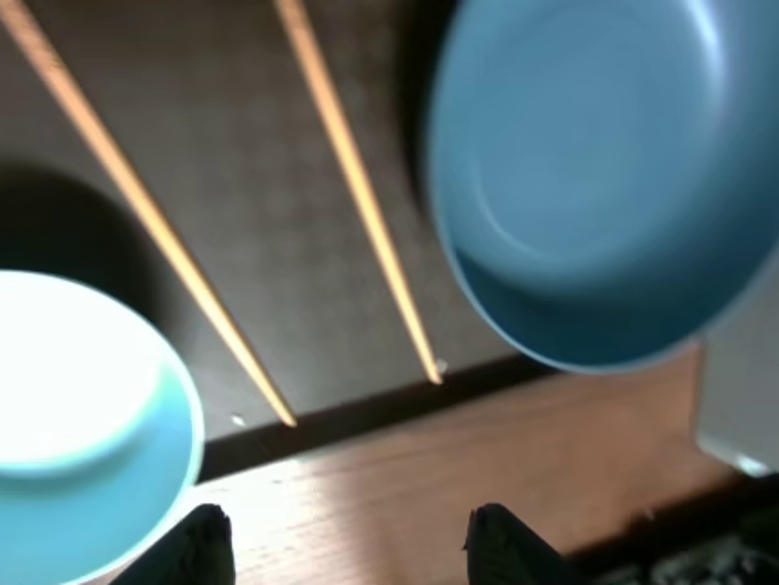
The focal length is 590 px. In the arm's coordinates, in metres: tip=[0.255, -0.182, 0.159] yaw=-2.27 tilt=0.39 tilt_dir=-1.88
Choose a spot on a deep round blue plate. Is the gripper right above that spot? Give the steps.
Deep round blue plate: at (627, 129)
Going straight down, the gripper lands at: (202, 294)
Gap right in the picture ~ 0.204 m
Gap up in the picture ~ 0.066 m
Picture right, in the arm's axes = (cos(yaw), sin(yaw)) = (cos(-2.27), sin(-2.27)) = (-0.644, -0.765)
Picture up, in the arm's axes = (-sin(yaw), cos(yaw)) = (0.765, -0.644)
Move = gap right * picture right + gap up * picture up = 0.204 * (-0.644, -0.765) + 0.066 * (0.765, -0.644) = (-0.081, -0.199) m
New position = tip + move = (0.255, -0.182) + (-0.081, -0.199) = (0.174, -0.381) m
Length of the move = sqrt((-0.081)**2 + (-0.199)**2) = 0.215 m
Lined up (within 0.02 m)? 0.215 >= 0.02, so no
